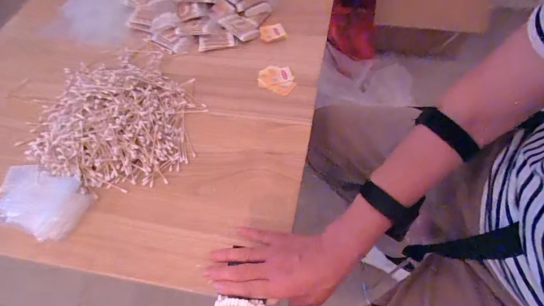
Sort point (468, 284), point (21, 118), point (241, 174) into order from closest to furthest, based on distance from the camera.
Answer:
point (468, 284)
point (241, 174)
point (21, 118)

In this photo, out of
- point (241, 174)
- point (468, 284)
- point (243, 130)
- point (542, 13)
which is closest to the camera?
point (542, 13)

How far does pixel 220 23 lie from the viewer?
65.0cm

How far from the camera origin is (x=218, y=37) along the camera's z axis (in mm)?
646

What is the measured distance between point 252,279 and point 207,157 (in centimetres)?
21.9

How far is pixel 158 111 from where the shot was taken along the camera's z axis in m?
0.550

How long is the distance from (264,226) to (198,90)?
30.8cm

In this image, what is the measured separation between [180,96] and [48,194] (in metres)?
0.259

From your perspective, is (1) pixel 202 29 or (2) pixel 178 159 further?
(1) pixel 202 29

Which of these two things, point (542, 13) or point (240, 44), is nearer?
point (542, 13)

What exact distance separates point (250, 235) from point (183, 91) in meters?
0.316

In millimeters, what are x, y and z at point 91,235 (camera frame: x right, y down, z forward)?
(-263, 121, 442)

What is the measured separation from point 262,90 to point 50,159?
370 mm

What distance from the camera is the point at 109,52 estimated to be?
66.5 centimetres

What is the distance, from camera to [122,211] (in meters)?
0.458

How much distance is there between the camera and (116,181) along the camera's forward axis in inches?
19.02

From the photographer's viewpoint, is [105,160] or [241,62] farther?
[241,62]

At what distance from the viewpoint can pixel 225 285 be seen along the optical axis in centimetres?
37.2

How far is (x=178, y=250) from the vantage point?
1.356 feet

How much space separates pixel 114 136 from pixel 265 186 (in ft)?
0.816

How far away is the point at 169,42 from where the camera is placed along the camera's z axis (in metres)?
0.660

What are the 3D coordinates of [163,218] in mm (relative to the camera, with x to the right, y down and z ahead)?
(-160, 98, 445)

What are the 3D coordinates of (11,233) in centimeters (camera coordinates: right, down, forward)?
(-38.1, 11.9, 45.1)
